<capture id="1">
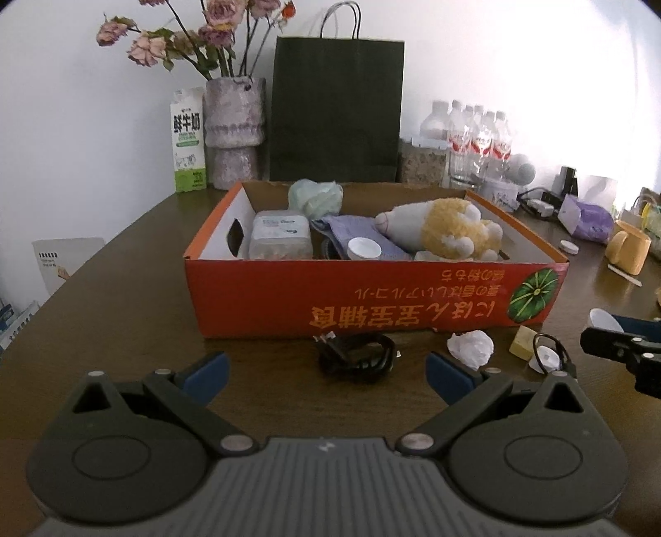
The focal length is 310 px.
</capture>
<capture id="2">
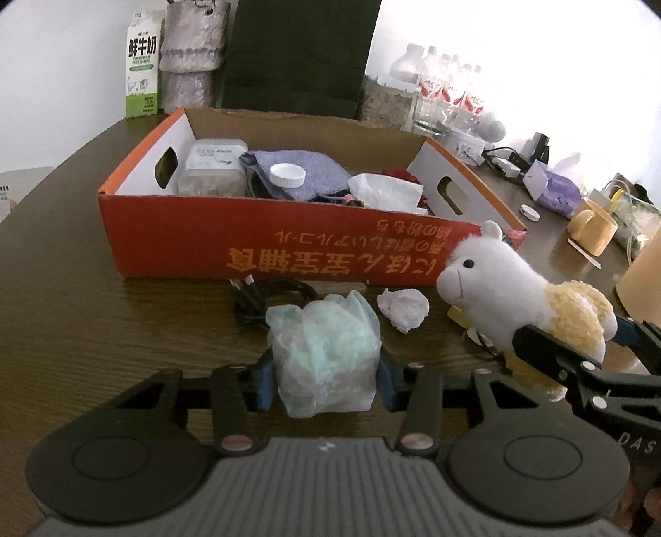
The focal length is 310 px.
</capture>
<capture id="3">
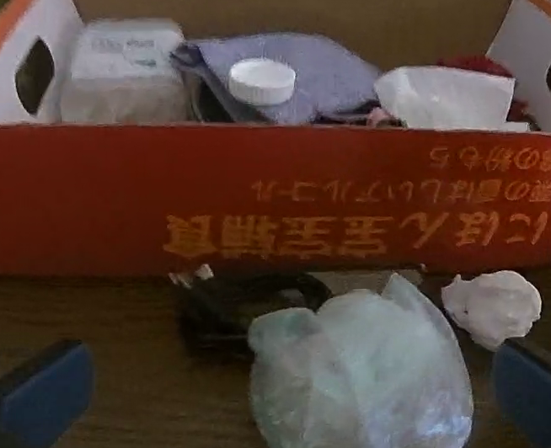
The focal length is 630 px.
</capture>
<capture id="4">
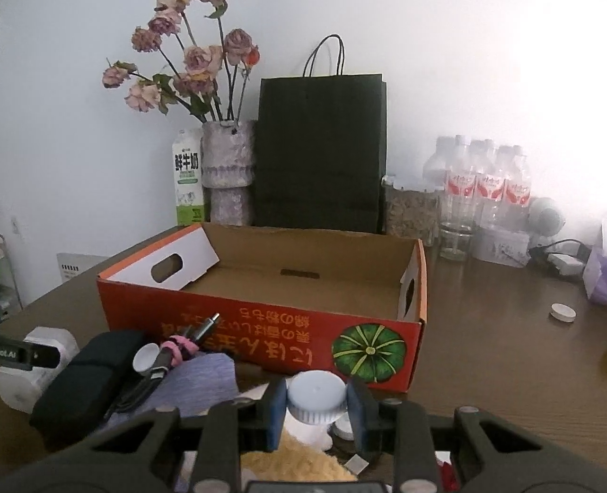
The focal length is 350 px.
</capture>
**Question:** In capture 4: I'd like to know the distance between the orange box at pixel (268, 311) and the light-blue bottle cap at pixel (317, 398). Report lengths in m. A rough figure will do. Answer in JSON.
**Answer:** {"estimate_m": 0.16}

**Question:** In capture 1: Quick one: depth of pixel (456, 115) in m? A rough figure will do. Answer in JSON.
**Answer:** {"estimate_m": 0.61}

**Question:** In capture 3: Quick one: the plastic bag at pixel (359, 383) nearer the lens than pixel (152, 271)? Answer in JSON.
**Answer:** {"estimate": true}

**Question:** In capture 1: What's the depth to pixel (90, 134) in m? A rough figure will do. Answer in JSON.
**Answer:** {"estimate_m": 0.61}

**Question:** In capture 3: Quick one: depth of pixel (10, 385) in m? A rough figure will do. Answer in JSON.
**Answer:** {"estimate_m": 0.11}

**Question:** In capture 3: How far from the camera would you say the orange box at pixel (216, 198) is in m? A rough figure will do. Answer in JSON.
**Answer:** {"estimate_m": 0.22}

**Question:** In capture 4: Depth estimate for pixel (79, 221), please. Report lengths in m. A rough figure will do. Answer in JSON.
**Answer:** {"estimate_m": 1.10}

